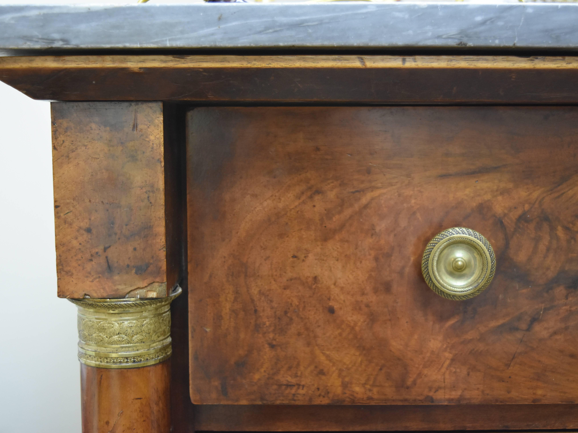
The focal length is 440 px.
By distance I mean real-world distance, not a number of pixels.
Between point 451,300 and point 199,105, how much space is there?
252mm

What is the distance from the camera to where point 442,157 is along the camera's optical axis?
35cm

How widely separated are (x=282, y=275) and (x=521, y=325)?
0.19m

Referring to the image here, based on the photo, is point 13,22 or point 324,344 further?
point 324,344

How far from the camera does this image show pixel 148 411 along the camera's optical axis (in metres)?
0.33

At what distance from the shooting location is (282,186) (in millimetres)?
345

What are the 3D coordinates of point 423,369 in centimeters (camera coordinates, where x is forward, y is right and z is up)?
(35, 11, -12)

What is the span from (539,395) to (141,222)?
0.34 metres

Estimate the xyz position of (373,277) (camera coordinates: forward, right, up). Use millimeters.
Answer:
(348, 67, -48)

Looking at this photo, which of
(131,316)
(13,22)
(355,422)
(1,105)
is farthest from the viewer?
(1,105)

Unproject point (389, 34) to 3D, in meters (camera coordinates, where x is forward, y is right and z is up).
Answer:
(0.28, 0.06, 0.11)

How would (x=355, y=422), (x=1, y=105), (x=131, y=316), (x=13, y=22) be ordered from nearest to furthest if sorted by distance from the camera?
(x=13, y=22) → (x=131, y=316) → (x=355, y=422) → (x=1, y=105)

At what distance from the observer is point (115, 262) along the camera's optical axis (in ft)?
1.02

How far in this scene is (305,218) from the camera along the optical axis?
1.13 ft

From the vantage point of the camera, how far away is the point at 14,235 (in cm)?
77

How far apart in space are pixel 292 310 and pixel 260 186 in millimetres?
100

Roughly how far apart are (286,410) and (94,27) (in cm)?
33

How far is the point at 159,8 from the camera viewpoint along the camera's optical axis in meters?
0.27

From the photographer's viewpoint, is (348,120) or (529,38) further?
(348,120)

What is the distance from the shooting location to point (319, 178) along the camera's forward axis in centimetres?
34

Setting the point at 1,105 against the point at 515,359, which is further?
the point at 1,105

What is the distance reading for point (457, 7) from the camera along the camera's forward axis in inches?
10.9

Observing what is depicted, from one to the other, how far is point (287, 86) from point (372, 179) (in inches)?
3.8
